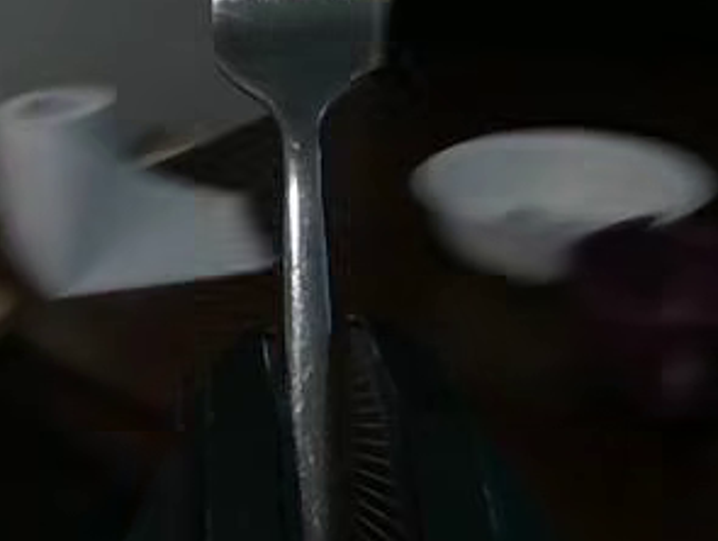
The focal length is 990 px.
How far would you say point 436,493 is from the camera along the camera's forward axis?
7.8 centimetres

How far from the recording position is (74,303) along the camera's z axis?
522 millimetres

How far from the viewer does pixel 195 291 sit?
1.767 ft

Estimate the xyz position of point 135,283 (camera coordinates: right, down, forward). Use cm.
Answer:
(-12.6, 0.8, 54.4)

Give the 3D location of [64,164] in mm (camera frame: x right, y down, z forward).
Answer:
(-173, -62, 559)

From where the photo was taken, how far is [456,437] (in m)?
0.084

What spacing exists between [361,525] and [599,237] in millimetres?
407

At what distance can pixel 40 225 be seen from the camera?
549 millimetres

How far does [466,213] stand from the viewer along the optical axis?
549 millimetres

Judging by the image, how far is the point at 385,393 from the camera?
0.088 meters

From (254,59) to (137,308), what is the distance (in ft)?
1.364

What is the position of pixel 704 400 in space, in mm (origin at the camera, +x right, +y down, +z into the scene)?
(136, 51, 427)

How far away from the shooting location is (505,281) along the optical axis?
549 millimetres

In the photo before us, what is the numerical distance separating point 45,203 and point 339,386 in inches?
19.23

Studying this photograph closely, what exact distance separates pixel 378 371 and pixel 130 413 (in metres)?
0.378

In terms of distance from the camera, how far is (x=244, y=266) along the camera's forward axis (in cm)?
56.7
